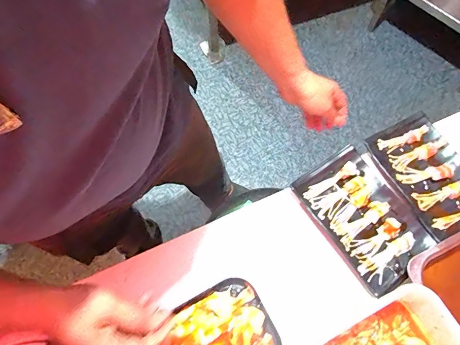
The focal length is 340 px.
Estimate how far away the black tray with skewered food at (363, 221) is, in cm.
62.6
